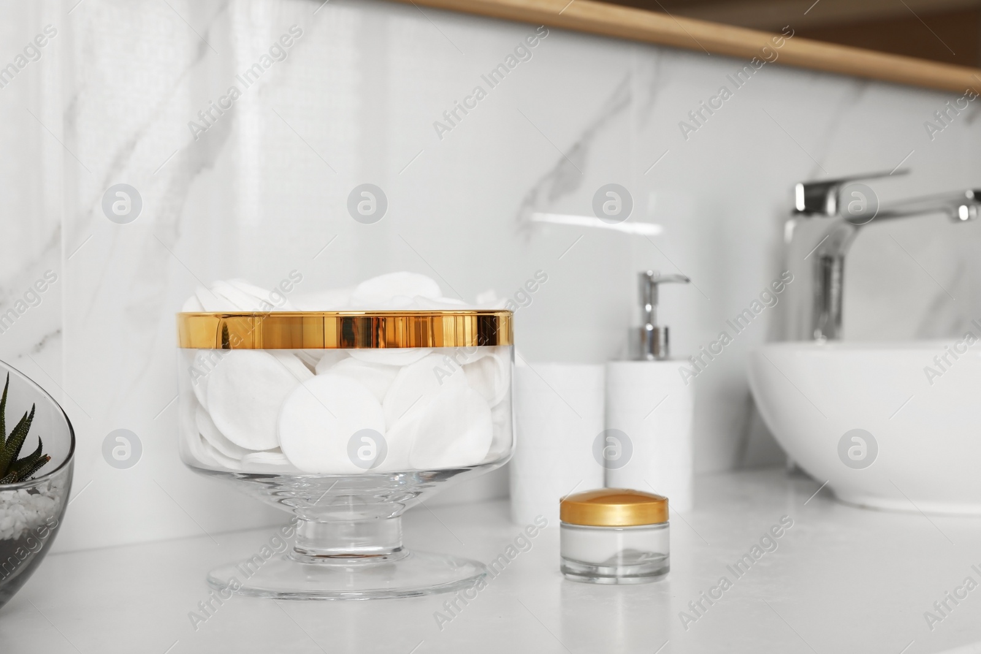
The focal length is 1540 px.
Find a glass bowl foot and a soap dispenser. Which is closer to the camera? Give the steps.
Glass bowl foot: pixel (349, 575), depth ~ 83.4 cm
Soap dispenser: pixel (650, 408), depth ~ 105.8 cm
Depths: 83.4 < 105.8
Closer: glass bowl foot
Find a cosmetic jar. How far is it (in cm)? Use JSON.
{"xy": [614, 536], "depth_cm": 83.6}
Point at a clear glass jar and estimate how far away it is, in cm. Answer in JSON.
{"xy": [346, 433], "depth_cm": 78.3}
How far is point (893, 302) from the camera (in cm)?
139.3
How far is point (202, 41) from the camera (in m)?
0.983
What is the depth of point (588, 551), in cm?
84.0
